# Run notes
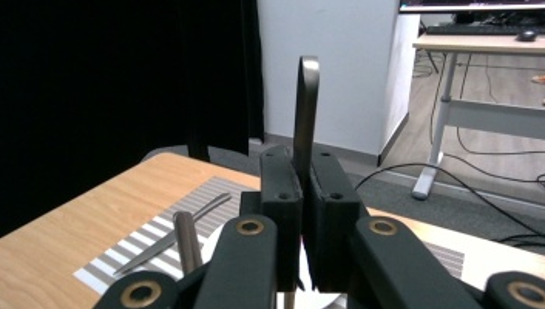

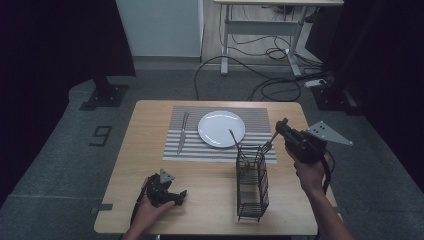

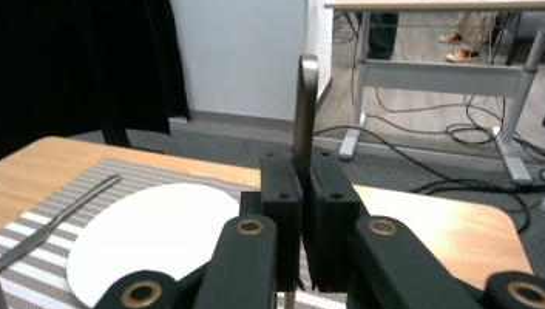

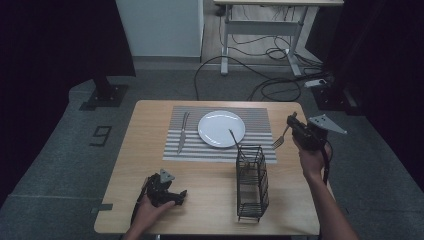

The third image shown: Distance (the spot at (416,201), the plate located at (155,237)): 34 cm.
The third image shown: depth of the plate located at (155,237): 41 cm.
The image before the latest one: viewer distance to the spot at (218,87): 201 cm.
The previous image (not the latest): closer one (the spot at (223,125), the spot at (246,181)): The spot at (246,181).
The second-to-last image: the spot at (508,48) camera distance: 296 cm.
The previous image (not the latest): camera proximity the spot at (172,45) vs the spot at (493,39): The spot at (172,45).
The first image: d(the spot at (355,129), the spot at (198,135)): 89 cm.
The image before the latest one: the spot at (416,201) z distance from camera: 45 cm.
